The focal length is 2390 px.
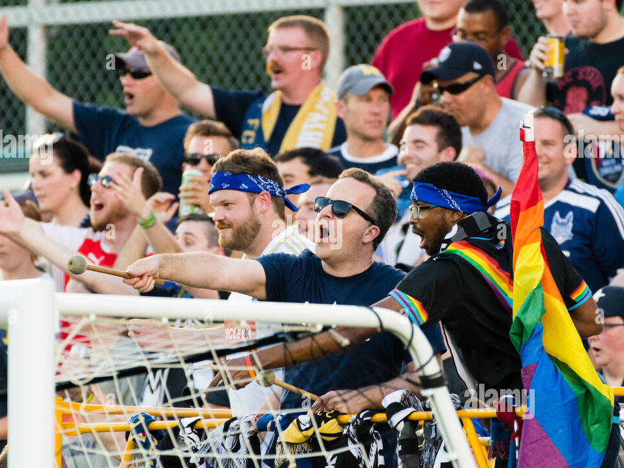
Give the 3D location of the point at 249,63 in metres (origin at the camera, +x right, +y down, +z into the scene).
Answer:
(-0.55, -1.50, 21.14)

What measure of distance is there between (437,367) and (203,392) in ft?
5.52

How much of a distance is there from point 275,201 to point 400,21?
812cm

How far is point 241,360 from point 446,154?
17.9 ft

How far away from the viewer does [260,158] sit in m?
9.70

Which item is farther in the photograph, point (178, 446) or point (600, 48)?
point (600, 48)

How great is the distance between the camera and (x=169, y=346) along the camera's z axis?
21.8ft

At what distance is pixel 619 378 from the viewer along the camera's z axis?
10863 millimetres

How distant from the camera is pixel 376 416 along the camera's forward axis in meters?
7.56

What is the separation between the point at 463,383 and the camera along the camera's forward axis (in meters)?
8.11

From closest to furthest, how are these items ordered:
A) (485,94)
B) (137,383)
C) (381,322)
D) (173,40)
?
1. (381,322)
2. (137,383)
3. (485,94)
4. (173,40)

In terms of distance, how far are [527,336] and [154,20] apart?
41.5 feet

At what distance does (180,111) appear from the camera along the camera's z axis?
594 inches

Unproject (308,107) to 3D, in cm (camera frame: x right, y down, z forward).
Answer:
(-2, -76, 1439)

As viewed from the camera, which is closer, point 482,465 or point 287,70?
point 482,465

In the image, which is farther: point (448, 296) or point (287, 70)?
point (287, 70)

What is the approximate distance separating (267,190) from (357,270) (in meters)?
1.10

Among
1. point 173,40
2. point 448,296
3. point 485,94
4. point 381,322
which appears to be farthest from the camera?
point 173,40

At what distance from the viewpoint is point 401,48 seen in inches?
606

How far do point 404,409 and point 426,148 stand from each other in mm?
4883

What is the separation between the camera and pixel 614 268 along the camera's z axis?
39.0 feet

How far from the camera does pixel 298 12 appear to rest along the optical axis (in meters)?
17.8

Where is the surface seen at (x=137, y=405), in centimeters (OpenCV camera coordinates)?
(-65, 64, 894)
